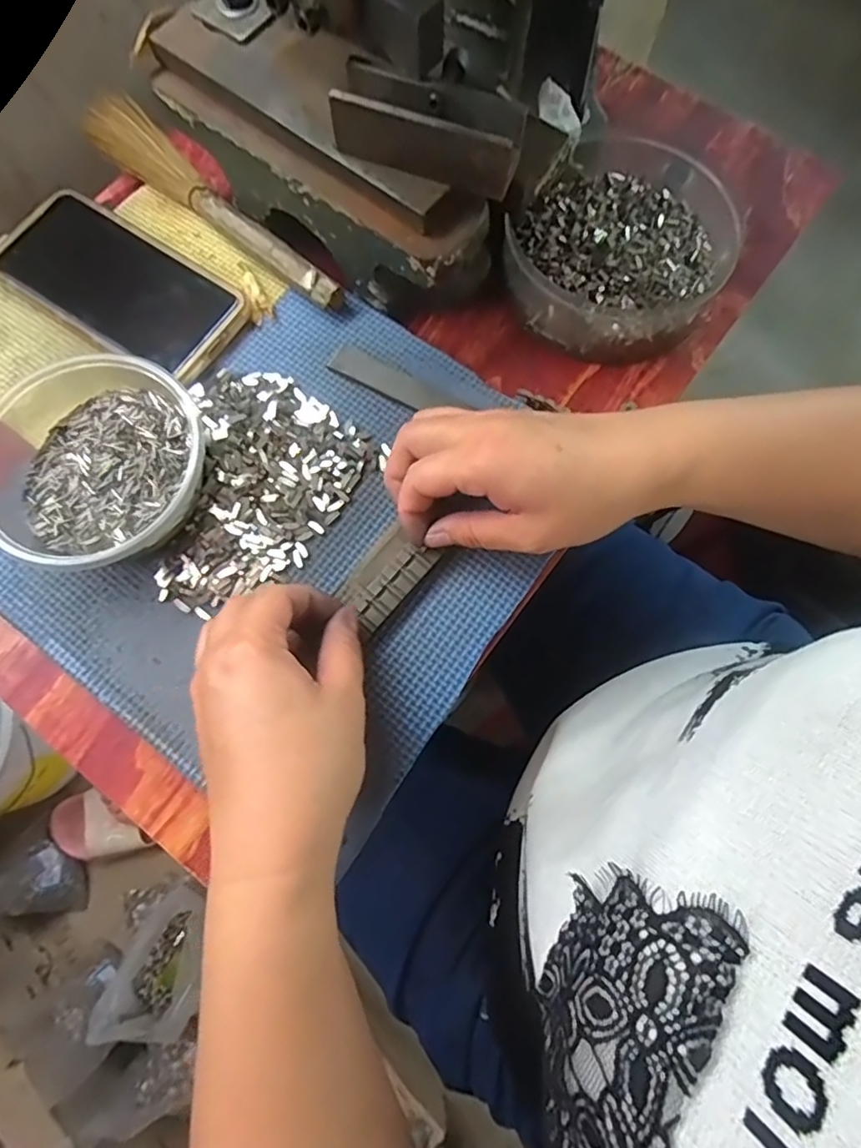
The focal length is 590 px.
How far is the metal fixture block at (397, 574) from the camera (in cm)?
31.5
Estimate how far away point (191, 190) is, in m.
0.363
